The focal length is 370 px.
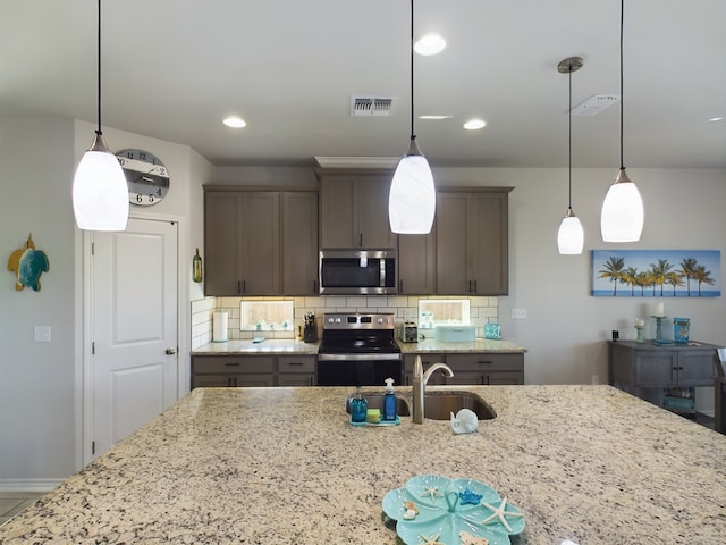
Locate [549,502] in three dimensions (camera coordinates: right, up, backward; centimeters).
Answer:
(53, -65, -104)

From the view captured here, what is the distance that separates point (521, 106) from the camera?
101 inches

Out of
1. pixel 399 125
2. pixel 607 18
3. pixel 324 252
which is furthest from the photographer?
pixel 324 252

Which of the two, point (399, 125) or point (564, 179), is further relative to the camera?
point (564, 179)

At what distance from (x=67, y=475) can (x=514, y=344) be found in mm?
3804

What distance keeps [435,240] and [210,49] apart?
2481 millimetres

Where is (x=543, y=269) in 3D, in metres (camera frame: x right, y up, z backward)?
(1.96, 0.03, -4.02)

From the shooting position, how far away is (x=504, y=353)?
335 centimetres

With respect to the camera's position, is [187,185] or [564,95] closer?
[564,95]

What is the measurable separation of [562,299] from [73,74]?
14.8 feet

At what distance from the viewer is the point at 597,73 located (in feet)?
6.98

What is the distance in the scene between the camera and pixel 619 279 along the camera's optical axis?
4.00 m

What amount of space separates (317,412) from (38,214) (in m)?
2.60

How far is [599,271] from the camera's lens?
4.00 m

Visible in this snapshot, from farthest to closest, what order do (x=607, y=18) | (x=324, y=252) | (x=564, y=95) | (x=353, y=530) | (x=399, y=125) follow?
1. (x=324, y=252)
2. (x=399, y=125)
3. (x=564, y=95)
4. (x=607, y=18)
5. (x=353, y=530)

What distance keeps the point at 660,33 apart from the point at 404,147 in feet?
6.14

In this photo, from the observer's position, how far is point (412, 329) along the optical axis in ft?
12.1

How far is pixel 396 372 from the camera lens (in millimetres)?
3277

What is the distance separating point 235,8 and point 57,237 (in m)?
2.19

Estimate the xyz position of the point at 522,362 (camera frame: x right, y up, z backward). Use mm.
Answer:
(1449, -820, -3365)

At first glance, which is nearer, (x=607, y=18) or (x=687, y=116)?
(x=607, y=18)

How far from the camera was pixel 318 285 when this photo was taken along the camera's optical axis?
3648mm

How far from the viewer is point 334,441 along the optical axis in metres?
1.43
